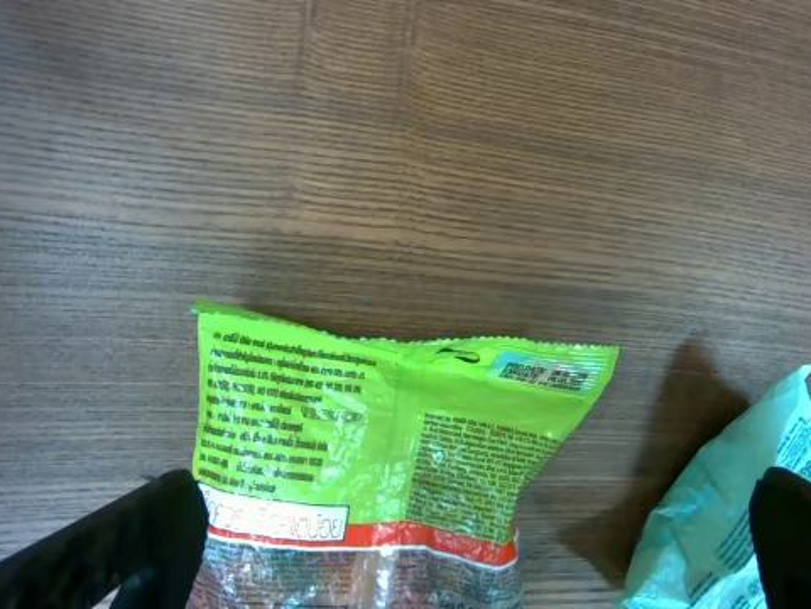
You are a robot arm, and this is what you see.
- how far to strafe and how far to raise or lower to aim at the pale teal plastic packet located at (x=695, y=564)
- 3in right and 4in down, roughly.
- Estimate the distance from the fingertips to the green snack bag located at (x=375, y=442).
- 4in away.
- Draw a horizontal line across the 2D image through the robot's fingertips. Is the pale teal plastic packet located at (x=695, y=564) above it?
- No.
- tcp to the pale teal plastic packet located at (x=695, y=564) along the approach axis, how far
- Close to 3in.
